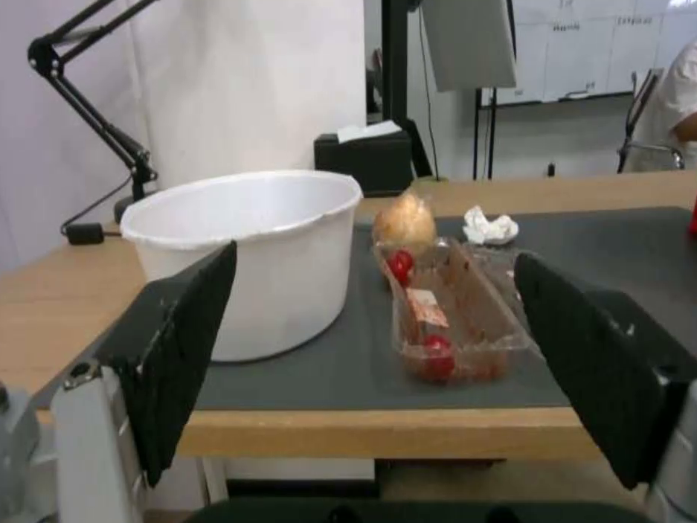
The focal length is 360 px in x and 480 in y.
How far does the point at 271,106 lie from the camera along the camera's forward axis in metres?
0.850

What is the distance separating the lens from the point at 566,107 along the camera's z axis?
2840 mm

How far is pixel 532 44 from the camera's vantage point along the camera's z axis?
2.644 m

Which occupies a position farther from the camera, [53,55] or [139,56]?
[139,56]

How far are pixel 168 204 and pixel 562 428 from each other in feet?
1.346

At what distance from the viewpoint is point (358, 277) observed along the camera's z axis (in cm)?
44.9

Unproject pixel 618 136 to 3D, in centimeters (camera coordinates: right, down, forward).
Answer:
(215.7, -74.8, 287.8)

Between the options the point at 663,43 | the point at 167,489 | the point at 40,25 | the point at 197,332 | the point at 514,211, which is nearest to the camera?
the point at 197,332

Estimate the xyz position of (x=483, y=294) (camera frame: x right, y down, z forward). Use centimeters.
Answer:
(12.2, 2.3, 32.6)

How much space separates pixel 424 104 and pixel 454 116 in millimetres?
249

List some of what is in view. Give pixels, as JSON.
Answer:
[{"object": "tray", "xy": [451, 316]}, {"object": "bowl", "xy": [243, 249]}]

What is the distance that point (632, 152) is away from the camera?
6.398ft

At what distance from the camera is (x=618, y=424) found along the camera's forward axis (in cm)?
8.1

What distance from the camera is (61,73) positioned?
0.676 m

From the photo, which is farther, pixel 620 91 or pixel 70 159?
pixel 620 91

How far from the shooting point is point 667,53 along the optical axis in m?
2.655

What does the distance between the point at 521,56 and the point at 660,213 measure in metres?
2.455

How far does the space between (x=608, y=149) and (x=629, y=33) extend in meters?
0.633
